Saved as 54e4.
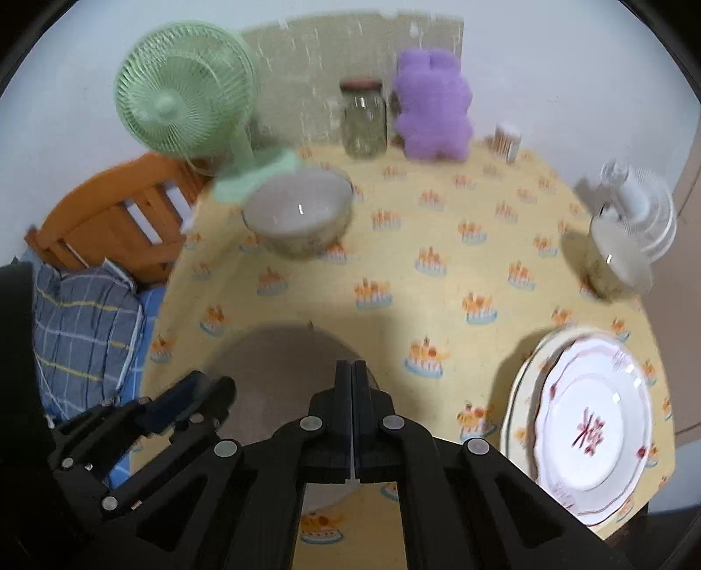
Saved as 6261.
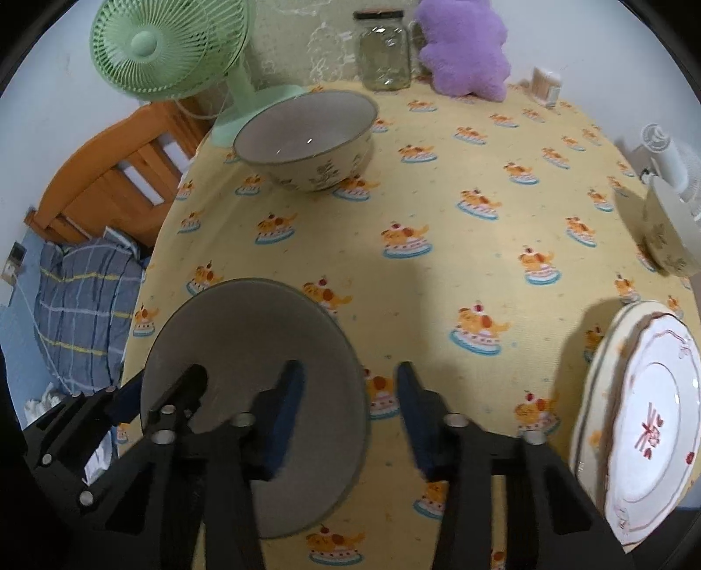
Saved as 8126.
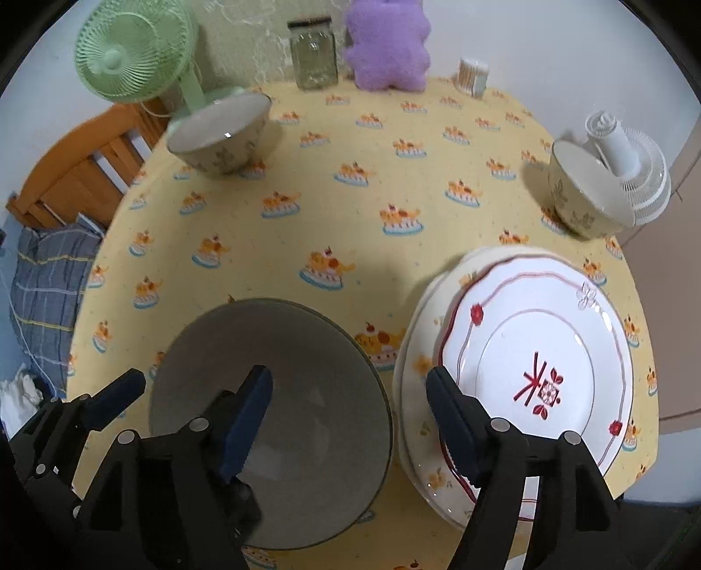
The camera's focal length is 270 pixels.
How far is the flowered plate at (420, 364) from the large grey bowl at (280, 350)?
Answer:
That's roughly 3.0 inches.
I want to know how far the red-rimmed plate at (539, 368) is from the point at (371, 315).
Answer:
I get 5.2 inches.
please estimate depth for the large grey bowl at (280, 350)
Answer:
Around 5.1 inches.
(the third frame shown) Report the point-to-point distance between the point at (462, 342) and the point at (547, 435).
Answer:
~4.0 inches
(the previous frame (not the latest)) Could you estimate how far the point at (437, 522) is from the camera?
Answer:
4.9 inches.
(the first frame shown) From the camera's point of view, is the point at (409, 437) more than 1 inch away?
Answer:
Yes
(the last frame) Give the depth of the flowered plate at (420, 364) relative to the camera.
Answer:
The depth is 5.6 inches.
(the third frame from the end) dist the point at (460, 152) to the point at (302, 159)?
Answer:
Somewhere around 11.3 inches.
